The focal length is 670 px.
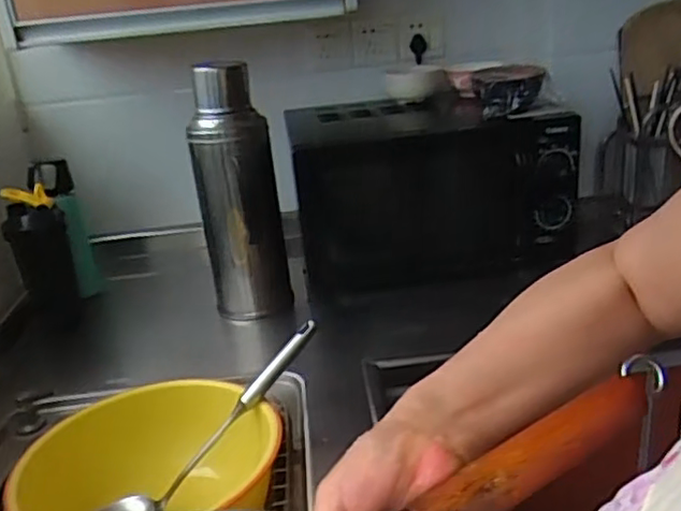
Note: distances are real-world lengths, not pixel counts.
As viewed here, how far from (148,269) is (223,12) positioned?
2.034 feet

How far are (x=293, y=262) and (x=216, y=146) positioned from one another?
572mm

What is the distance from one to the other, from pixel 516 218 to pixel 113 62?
76.7cm

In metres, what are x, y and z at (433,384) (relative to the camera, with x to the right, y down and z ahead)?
(0.058, 0.081, 0.420)

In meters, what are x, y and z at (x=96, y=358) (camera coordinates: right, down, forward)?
(-0.441, 0.185, 1.218)

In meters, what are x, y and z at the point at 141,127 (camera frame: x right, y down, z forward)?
(-0.445, -0.286, 1.505)

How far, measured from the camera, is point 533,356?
0.43 meters

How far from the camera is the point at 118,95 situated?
1.35m

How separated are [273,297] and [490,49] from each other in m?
0.65

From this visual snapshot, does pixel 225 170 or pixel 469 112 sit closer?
pixel 225 170

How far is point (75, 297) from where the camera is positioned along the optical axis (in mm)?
1206

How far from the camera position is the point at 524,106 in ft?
3.49

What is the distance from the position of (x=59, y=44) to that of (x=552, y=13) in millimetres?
907

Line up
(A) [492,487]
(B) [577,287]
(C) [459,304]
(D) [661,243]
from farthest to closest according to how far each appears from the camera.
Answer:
(C) [459,304] → (B) [577,287] → (D) [661,243] → (A) [492,487]

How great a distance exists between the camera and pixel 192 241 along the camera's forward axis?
57.73 inches

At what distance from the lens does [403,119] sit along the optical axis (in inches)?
47.79

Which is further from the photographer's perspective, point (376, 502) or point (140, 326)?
point (140, 326)

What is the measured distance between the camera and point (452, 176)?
1.09 metres

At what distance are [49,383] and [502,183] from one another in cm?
84.0

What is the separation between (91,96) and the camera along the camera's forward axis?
4.410 feet

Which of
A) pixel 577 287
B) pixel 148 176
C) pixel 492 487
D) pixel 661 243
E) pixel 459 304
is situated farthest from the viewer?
pixel 148 176

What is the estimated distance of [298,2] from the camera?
1.05 meters

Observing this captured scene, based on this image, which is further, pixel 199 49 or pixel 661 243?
pixel 199 49
